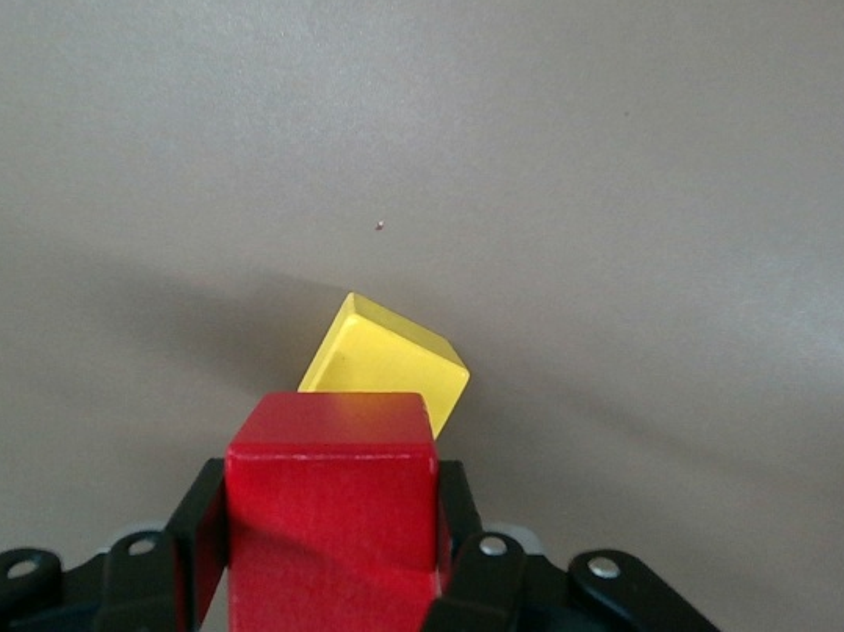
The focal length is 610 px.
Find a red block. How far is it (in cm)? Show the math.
Pixel: (329, 468)
Edge pixels: (229, 512), (436, 512)
Apparent span = 436 - 229 = 207 px
Actual span: about 4.7 cm
Depth = focal length * actual span / apparent span = 610 * 4.7 / 207 = 13.9 cm
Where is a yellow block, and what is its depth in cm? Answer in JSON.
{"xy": [375, 351], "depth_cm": 21.5}
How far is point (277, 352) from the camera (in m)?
0.263
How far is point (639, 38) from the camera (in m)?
0.253
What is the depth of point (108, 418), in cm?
26.3
